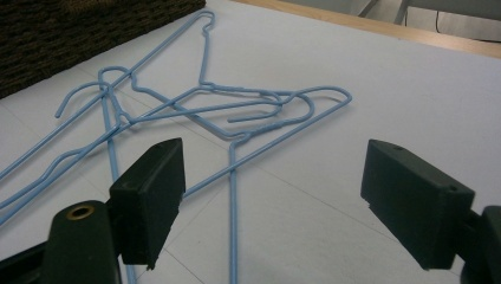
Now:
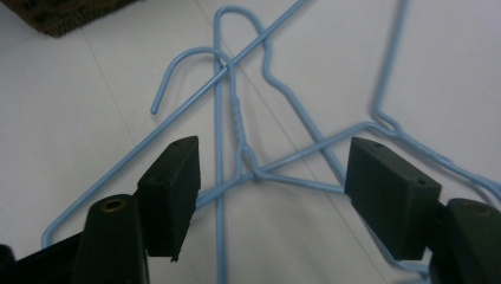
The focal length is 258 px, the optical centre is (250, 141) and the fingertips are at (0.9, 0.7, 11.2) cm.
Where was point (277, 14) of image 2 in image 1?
[137, 64]
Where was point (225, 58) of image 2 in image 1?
[106, 84]
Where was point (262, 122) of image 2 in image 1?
[134, 105]
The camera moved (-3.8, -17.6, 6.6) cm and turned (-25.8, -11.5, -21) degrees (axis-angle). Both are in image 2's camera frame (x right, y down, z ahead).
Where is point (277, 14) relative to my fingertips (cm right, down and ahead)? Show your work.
Match in image 1: (137, 64)
Lens distortion: small
With the camera's turn undone = (137, 64) rotated by (25.8, 11.5, 21) degrees = (236, -121)
Disparity in y = -121 - 14 = -135 px
Pixels from centre = -121 - 141 = -262 px
Depth = (focal length · move down - pixels from centre · move ahead) / disparity = (258 · (-17.6) - (-262) · 6.6) / (-135) = (-4540.8 - (-1729.2)) / (-135) = -2811.6 / (-135) = 20.8 cm
Right of the camera = (x - centre x) · depth / focal length = (277 - 250) · 20.8 / 258 = 2.2 cm
Down from the camera = (y - centre y) · depth / focal length = (14 - 141) · 20.8 / 258 = -10.2 cm
From the fingertips = (right, down, depth) - fingertips = (2.2, -10.2, 20.8) - (0.9, 0.7, 11.2) = (1.3, -10.9, 9.6) cm
Is that point where the fingertips would close? no
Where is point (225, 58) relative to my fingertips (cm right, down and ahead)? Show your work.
Match in image 1: (106, 84)
Lens distortion: small
With the camera's turn undone = (106, 84) rotated by (25.8, 11.5, 21) degrees = (196, -101)
Disparity in y = -101 - 58 = -159 px
Pixels from centre = -101 - 141 = -242 px
Depth = (focal length · move down - pixels from centre · move ahead) / disparity = (258 · (-17.6) - (-242) · 6.6) / (-159) = (-4540.8 - (-1597.2)) / (-159) = -2943.6 / (-159) = 18.5 cm
Right of the camera = (x - centre x) · depth / focal length = (225 - 250) · 18.5 / 258 = -1.8 cm
Down from the camera = (y - centre y) · depth / focal length = (58 - 141) · 18.5 / 258 = -6.0 cm
From the fingertips = (right, down, depth) - fingertips = (-1.8, -6.0, 18.5) - (0.9, 0.7, 11.2) = (-2.7, -6.7, 7.3) cm
Is that point where the fingertips would close? no
